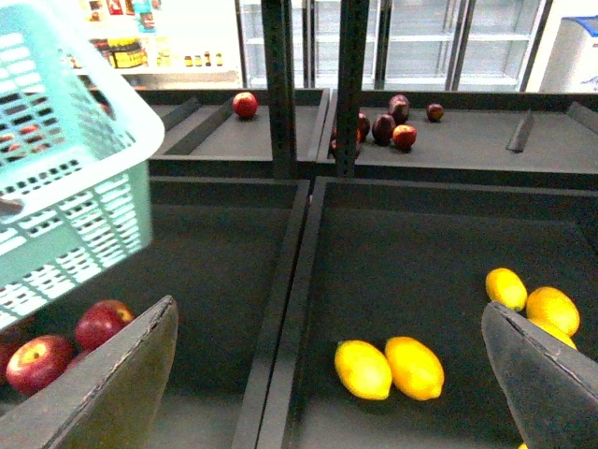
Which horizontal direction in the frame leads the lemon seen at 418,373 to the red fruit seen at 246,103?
left

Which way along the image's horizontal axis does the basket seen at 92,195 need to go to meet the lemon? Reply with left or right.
right

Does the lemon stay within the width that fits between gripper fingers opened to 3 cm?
nope

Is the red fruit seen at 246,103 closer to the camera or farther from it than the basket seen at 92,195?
farther

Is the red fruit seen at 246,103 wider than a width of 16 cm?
nope

